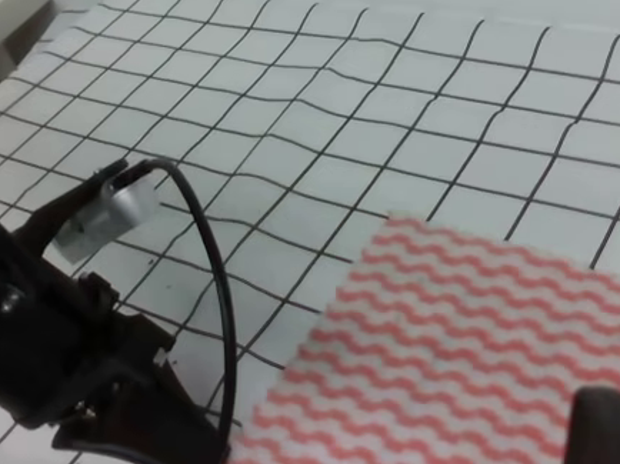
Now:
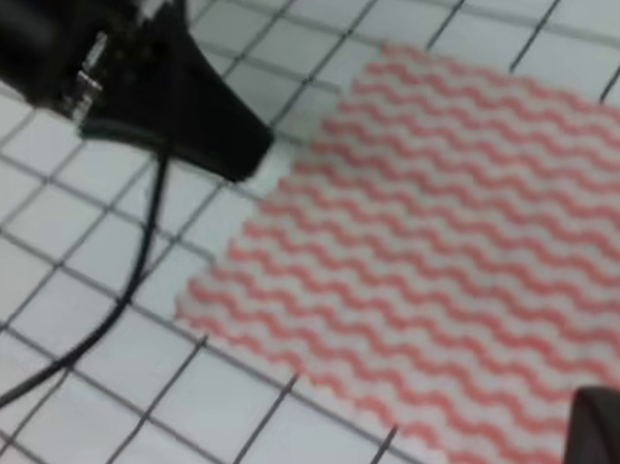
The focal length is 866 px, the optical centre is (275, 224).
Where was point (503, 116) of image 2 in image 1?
[504, 282]
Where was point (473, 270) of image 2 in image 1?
[490, 430]
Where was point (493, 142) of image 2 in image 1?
[498, 306]
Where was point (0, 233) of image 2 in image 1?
hidden
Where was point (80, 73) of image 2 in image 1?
moved
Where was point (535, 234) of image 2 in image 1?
[545, 394]
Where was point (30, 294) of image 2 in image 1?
out of view
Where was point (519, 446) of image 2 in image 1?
out of view
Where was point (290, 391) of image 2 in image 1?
out of view
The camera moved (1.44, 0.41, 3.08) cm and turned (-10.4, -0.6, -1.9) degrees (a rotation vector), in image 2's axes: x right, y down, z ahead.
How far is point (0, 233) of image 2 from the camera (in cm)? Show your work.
Same point in image 1: hidden, so can't triangulate
Depth by eye ≈ 45.6 cm
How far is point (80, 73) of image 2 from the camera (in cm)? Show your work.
Same point in image 1: it moved, so can't triangulate
Depth by eye ≈ 30.4 cm
